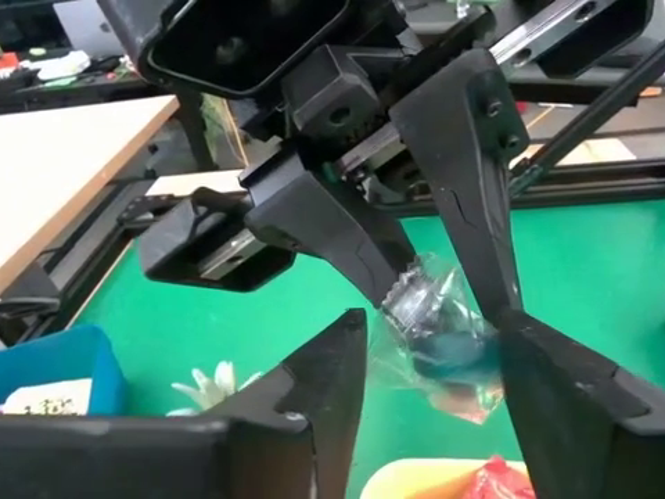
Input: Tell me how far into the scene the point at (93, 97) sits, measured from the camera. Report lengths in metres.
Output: 1.815 metres
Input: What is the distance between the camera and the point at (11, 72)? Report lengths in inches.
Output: 77.3 inches
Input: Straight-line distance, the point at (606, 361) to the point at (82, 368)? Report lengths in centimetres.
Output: 43.0 centimetres
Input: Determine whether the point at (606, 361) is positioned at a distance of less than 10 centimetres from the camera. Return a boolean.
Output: true
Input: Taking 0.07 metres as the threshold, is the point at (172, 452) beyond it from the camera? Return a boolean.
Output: false
